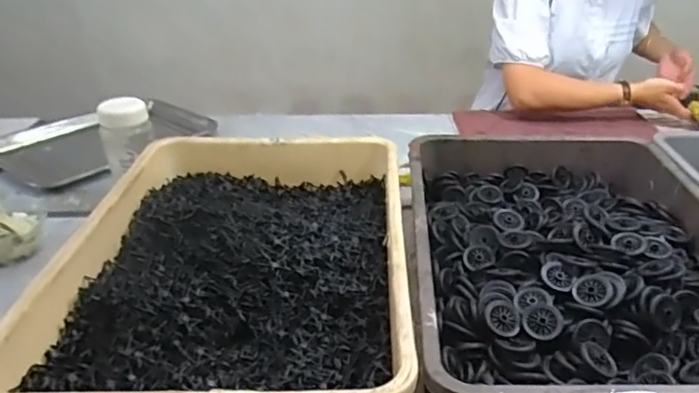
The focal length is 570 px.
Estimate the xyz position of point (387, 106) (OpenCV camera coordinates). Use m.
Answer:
(0.177, -0.402, 2.618)

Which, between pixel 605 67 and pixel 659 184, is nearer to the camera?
pixel 659 184

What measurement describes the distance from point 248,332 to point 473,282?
24.5 centimetres

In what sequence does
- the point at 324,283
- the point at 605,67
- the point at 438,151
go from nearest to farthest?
the point at 324,283 < the point at 438,151 < the point at 605,67

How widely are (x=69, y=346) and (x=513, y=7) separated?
0.981 metres

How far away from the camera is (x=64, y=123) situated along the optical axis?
1178mm

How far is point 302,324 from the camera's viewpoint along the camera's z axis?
1.955 feet

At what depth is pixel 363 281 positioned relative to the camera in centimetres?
62.6

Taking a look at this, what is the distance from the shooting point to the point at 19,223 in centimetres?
76.9

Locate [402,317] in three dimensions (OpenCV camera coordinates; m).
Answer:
(0.048, 0.108, 0.500)

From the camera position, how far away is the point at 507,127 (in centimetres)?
110.8

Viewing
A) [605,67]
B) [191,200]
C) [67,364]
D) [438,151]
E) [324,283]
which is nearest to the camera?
[67,364]

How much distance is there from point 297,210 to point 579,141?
0.429 metres

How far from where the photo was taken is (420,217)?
2.150 feet

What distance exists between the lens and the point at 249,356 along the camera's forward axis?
1.888 feet

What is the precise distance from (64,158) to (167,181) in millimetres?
399

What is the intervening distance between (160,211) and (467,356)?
431 mm

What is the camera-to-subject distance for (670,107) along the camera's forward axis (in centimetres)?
108.1

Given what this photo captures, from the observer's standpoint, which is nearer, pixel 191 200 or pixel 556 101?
pixel 191 200

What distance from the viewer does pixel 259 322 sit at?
0.599 m

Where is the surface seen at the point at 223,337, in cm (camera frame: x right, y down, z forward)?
(-12.8, 14.5, 59.0)

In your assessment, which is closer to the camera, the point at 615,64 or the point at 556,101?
the point at 556,101

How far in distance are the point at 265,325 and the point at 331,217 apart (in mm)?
230
